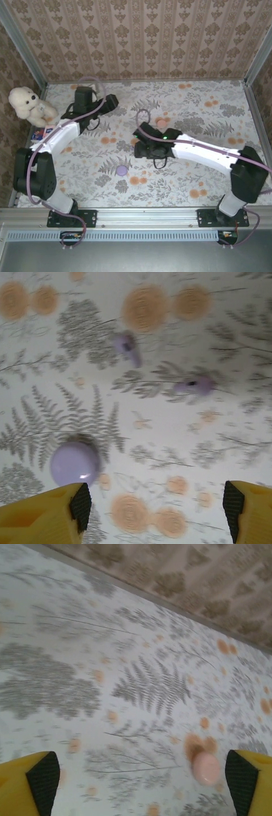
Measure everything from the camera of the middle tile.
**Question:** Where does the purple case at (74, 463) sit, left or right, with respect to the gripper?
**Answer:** Left!

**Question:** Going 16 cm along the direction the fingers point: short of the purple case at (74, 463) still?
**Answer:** nope

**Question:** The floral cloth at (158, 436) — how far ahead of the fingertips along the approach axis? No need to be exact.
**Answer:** Approx. 10 cm.

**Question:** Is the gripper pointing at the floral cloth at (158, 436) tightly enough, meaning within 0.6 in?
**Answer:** nope

